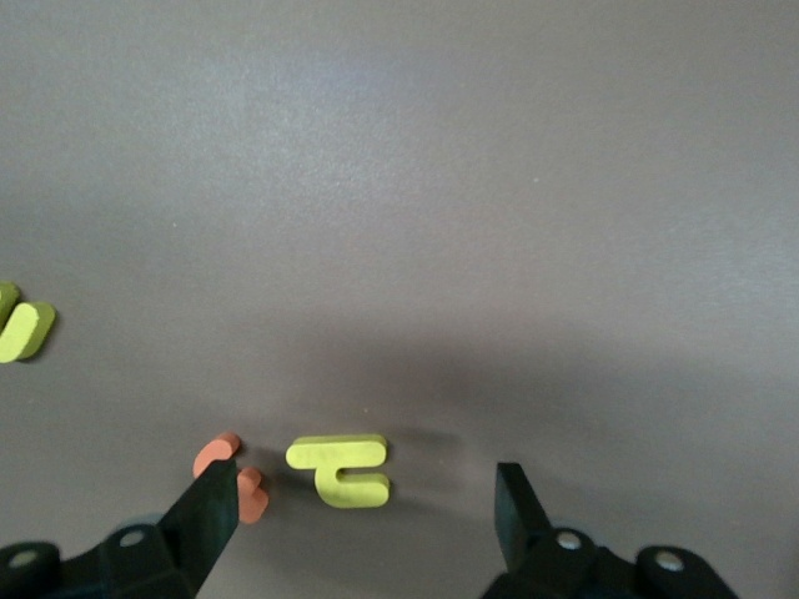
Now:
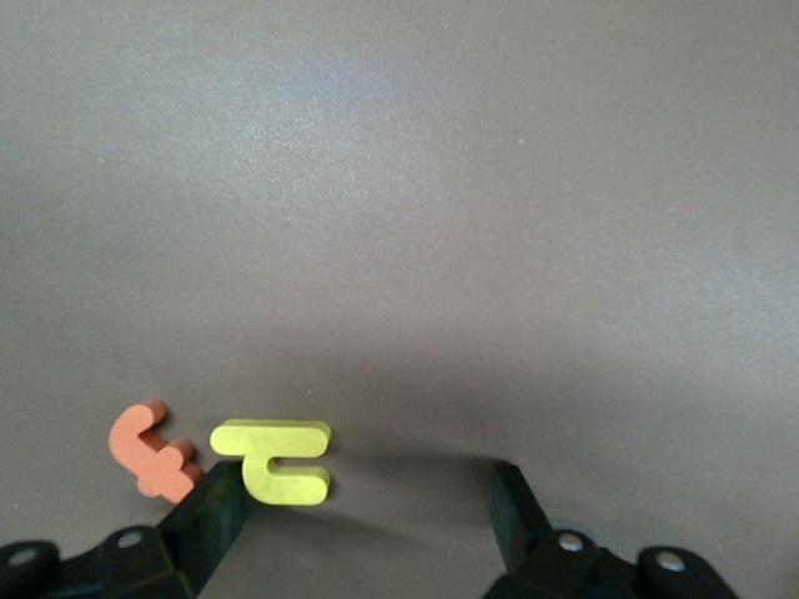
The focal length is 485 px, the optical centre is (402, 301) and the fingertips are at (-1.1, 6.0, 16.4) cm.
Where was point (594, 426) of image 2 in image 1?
[611, 418]
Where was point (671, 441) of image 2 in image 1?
[682, 428]
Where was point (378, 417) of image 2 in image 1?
[426, 425]
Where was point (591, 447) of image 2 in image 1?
[609, 437]
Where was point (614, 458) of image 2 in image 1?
[632, 447]
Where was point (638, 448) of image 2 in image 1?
[653, 437]
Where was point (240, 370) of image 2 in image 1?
[299, 389]
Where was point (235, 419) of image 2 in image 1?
[305, 438]
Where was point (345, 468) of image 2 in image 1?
[402, 473]
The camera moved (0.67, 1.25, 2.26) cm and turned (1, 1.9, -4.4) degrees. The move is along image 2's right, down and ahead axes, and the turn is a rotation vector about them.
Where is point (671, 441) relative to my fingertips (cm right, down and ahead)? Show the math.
Same point in image 1: (682, 428)
Lens distortion: small, but there's too little parallax to triangulate reliably
Depth by eye ≈ 14.7 cm
Right of the camera = (x - centre x) × depth / focal length = (671 - 402) × 14.7 / 485 = 8.2 cm
Down from the camera = (y - centre y) × depth / focal length = (441 - 301) × 14.7 / 485 = 4.2 cm
Offset = (right, down, depth) - fingertips = (8.2, 4.2, 14.7) - (-1.1, 6.0, 16.4) = (9.3, -1.8, -1.7) cm
Between the fingers? no
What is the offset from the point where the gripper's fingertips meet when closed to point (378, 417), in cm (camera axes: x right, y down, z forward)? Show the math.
Same point in image 1: (426, 425)
Lens distortion: small
With the camera's turn undone = (426, 425) rotated by (-1, -1.9, 4.4) degrees = (400, 435)
Disparity in x = 400 - 378 = 22 px
Pixels from centre = 400 - 402 = -2 px
Depth = (focal length × move right - pixels from centre × move ahead) / disparity = (485 × 0.67 - (-2) × 2.26) / 22 = (324.95 - (-4.52)) / 22 = 329.47 / 22 = 15.0 cm
Right of the camera = (x - centre x) × depth / focal length = (378 - 402) × 15.0 / 485 = -0.7 cm
Down from the camera = (y - centre y) × depth / focal length = (417 - 301) × 15.0 / 485 = 3.6 cm
Offset = (right, down, depth) - fingertips = (-0.7, 3.6, 15.0) - (-1.1, 6.0, 16.4) = (0.4, -2.4, -1.4) cm
Between the fingers? no
